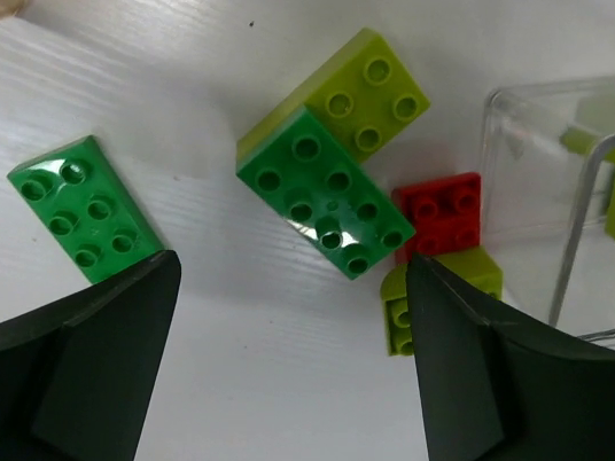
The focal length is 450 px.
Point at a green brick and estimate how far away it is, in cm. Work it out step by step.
Pixel: (326, 202)
Endpoints: (295, 226), (359, 167)
Size in the image = √((359 - 295)² + (226 - 167)²) = 87 px
True size ≈ 3.0 cm
Depth = focal length · true size / size in the image = 450 · 3.0 / 87 = 15.5 cm
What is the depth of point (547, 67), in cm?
17.3
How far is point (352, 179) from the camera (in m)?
0.150
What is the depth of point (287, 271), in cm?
20.4
